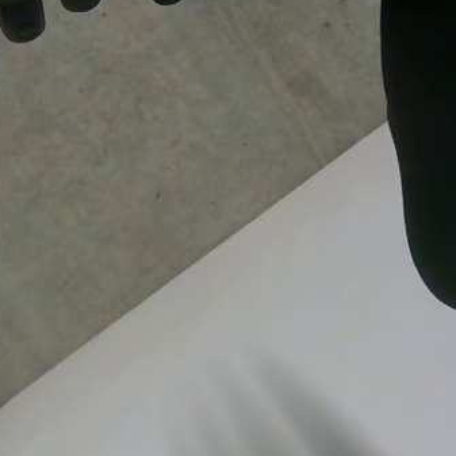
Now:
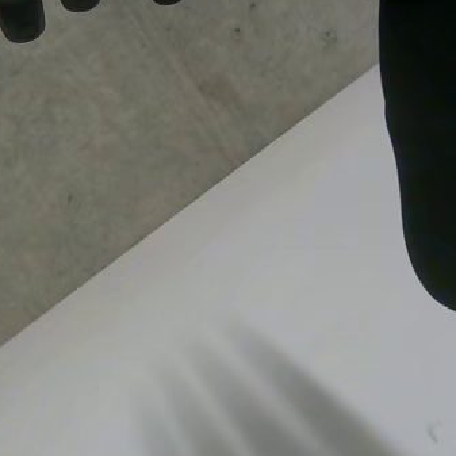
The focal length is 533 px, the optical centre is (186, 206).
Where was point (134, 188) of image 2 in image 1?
[221, 186]
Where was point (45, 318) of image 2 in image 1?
[133, 314]
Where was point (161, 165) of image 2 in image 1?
[248, 163]
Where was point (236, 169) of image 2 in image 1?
[324, 167]
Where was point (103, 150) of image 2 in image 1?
[191, 148]
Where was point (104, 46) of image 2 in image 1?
[194, 44]
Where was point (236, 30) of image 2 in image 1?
[325, 25]
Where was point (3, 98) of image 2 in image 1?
[95, 96]
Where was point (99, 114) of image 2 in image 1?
[187, 112]
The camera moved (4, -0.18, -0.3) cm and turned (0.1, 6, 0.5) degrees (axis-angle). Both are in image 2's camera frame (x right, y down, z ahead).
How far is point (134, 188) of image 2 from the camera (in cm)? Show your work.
Match in image 1: (221, 186)
Lens distortion: small
With the camera's turn undone = (221, 186) rotated by (-0.1, -6, -0.5) degrees = (165, 187)
Parallax in x = 165 − 134 = 31 px
Pixels from centre = 165 − 186 = -21 px
Depth = (focal length × move right − pixels from centre × move ahead) / parallax = (533 × 4 − (-21) × (-0.3)) / 31 = (2132 − 6.3) / 31 = 2125.7 / 31 = 68.6 cm
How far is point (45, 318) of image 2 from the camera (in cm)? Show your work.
Match in image 1: (133, 314)
Lens distortion: small
With the camera's turn undone = (133, 314) rotated by (-0.1, -6, -0.5) degrees = (77, 317)
Parallax in x = 77 − 45 = 32 px
Pixels from centre = 77 − 186 = -109 px
Depth = (focal length × move right − pixels from centre × move ahead) / parallax = (533 × 4 − (-109) × (-0.3)) / 32 = (2132 − 32.7) / 32 = 2099.3 / 32 = 65.6 cm
